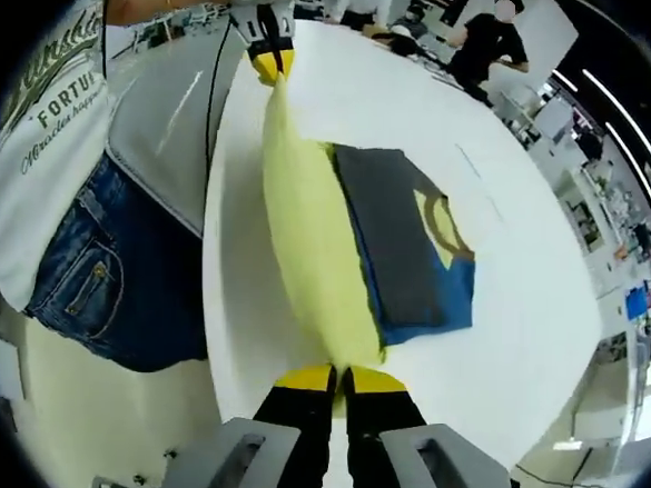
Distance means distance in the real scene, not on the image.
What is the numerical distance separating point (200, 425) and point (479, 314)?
101.1 centimetres

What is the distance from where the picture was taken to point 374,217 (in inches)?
12.84

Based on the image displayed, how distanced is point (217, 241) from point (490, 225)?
1.584 feet

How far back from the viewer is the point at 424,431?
4.7cm

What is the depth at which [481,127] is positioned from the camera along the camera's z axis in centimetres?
66.5

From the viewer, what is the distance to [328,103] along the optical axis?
46.4 centimetres

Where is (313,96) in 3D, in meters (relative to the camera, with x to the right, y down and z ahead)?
(-0.032, -0.345, 0.471)

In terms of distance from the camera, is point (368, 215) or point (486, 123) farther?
point (486, 123)

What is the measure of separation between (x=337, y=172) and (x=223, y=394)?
0.336 metres

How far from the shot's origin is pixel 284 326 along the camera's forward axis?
23.9 cm

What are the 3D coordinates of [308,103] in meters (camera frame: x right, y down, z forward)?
(-0.039, -0.306, 0.448)

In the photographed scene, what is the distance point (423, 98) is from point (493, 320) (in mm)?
702

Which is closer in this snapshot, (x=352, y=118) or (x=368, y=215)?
(x=368, y=215)

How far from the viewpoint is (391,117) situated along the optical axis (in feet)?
1.616

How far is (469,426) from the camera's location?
0.207m

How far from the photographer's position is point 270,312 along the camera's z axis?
0.242 meters

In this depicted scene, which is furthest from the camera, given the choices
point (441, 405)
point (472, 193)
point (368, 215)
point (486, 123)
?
point (486, 123)

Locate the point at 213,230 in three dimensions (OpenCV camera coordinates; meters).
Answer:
(-0.141, -0.018, 0.273)

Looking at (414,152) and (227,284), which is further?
(414,152)

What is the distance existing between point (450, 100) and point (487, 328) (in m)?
0.858

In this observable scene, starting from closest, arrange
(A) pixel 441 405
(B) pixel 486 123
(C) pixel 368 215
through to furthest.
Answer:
(A) pixel 441 405 < (C) pixel 368 215 < (B) pixel 486 123

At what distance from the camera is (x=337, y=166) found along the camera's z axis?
0.362 metres

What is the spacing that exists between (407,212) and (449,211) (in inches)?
3.76
